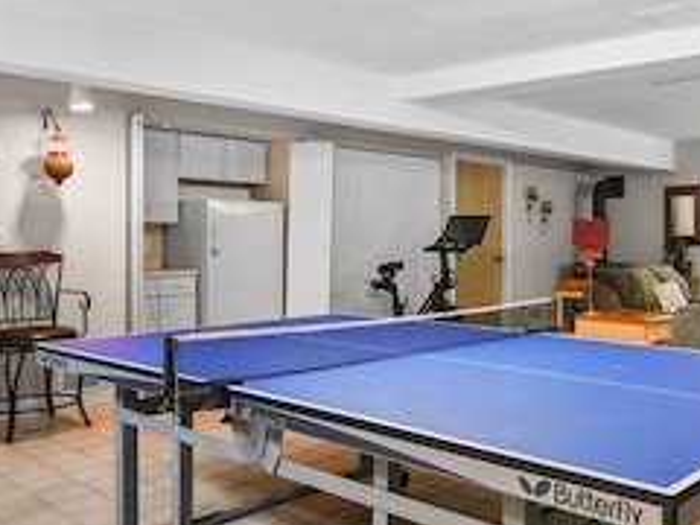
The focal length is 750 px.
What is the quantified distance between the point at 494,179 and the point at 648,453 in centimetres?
746

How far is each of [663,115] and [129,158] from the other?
16.5 ft

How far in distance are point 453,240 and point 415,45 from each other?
1.90 metres

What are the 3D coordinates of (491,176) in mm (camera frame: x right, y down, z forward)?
(1721, -1018, 8722)

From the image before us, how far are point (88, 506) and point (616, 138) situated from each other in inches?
267

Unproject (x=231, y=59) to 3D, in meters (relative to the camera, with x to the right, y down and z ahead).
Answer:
(-0.74, -1.38, 5.40)

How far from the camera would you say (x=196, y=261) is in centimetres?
639

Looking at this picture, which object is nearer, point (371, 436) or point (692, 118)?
point (371, 436)

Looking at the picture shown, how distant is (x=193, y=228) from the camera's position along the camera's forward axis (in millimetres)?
6415

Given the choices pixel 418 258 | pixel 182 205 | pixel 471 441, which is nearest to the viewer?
pixel 471 441

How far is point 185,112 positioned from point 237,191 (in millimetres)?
1109

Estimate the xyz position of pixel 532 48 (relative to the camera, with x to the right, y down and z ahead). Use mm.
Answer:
(1295, -1497, 5092)

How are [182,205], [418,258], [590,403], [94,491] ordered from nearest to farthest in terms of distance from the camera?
1. [590,403]
2. [94,491]
3. [182,205]
4. [418,258]

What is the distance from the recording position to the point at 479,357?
2885mm

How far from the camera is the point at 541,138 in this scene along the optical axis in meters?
7.55

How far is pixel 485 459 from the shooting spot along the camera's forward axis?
1.62 m

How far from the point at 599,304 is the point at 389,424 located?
7.59 metres

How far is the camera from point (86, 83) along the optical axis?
494 centimetres

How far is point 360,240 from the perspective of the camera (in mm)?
7427

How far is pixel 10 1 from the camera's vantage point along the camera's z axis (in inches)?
179

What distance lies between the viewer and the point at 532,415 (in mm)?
1914

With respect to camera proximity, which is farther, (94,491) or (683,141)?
(683,141)

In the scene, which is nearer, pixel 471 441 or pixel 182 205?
pixel 471 441
